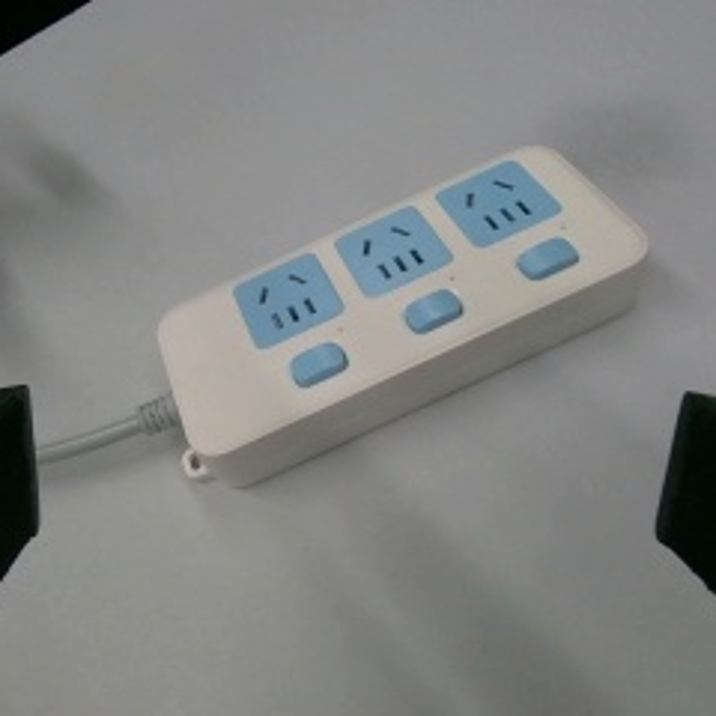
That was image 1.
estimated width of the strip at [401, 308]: 2.9 in
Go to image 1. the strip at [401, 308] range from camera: 8.7 in
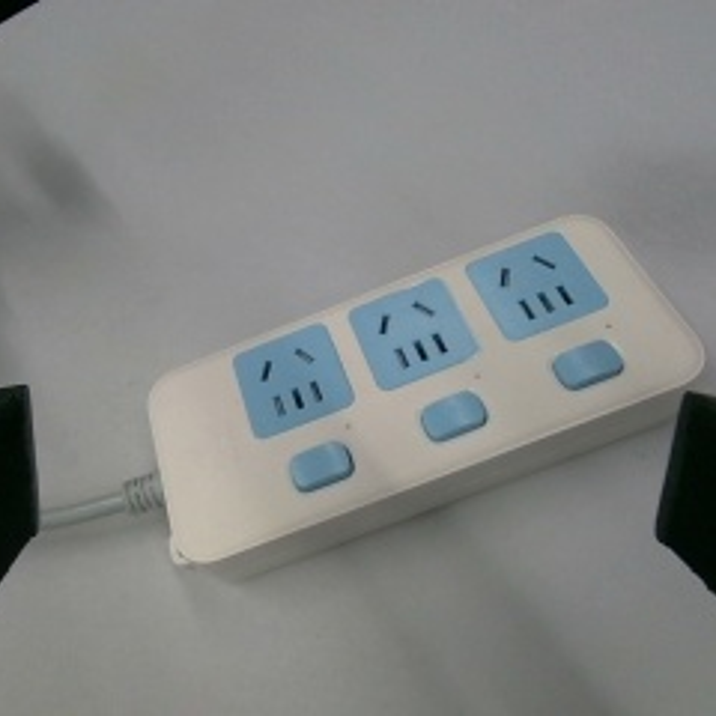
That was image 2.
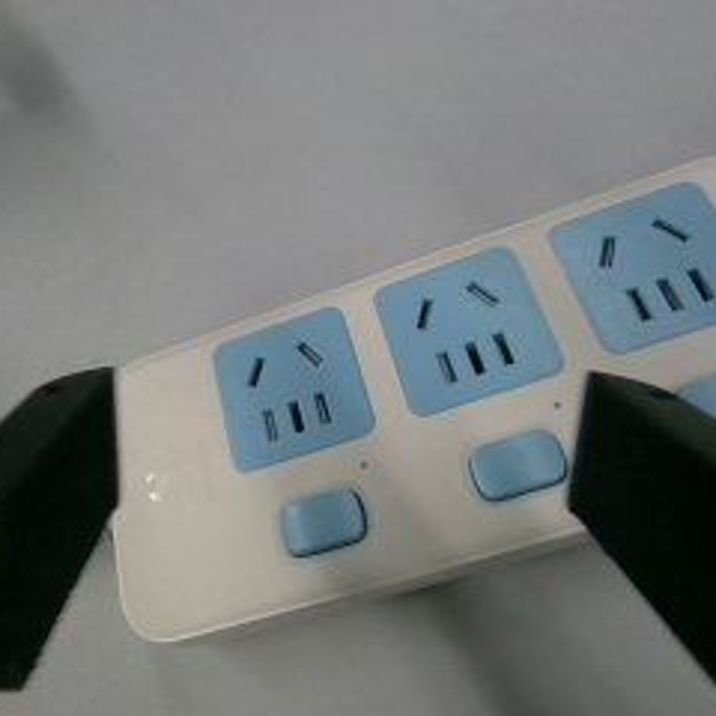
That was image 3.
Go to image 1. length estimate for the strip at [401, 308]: 6.5 in
